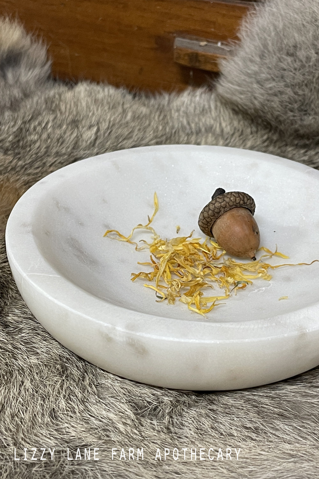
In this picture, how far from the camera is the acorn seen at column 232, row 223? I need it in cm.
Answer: 26.8
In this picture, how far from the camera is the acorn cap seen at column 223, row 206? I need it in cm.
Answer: 27.0
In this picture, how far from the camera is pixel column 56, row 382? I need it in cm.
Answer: 23.5
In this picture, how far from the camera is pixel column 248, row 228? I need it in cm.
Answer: 26.6
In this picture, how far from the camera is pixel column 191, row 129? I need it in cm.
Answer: 34.8
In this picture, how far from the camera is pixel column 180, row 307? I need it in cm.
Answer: 24.8
